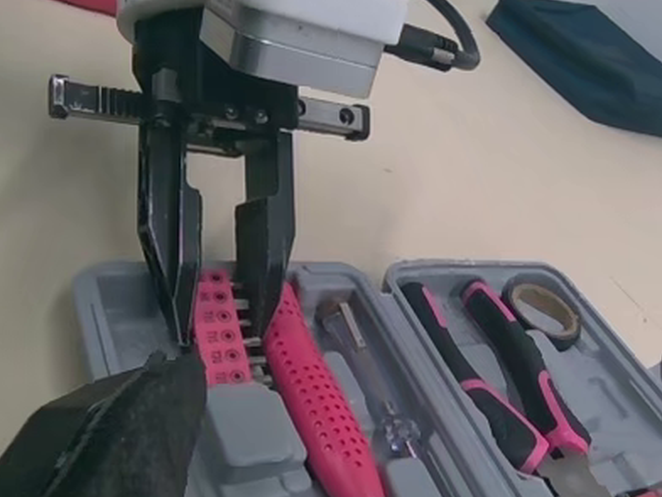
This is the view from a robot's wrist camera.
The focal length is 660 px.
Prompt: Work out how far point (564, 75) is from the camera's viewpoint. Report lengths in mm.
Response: It's 673 mm away.

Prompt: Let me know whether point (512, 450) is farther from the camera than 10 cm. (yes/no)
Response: Yes

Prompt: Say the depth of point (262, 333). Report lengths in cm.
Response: 24.1 cm from the camera.

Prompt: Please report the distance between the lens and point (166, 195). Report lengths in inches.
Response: Somewhere near 9.0 in.

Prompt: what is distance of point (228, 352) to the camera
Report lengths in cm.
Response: Maybe 22.8 cm.

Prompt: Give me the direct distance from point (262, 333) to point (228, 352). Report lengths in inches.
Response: I'd say 0.7 in.

